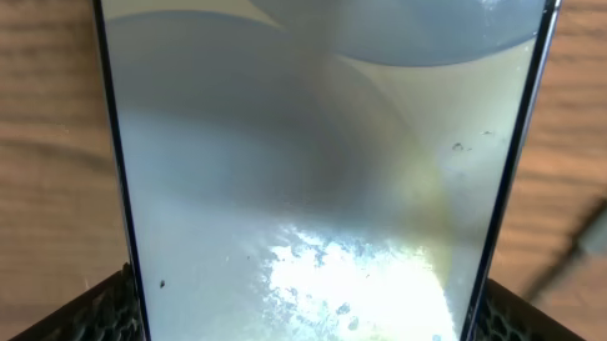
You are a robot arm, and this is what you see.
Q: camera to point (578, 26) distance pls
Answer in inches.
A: around 4.5 inches
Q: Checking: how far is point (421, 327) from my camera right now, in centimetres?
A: around 8.8 centimetres
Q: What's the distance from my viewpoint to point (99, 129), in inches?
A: around 4.8 inches
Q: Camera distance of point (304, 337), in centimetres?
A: around 9.2 centimetres
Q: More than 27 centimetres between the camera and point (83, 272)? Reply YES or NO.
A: NO
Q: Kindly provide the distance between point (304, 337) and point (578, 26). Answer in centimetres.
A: around 11.5 centimetres
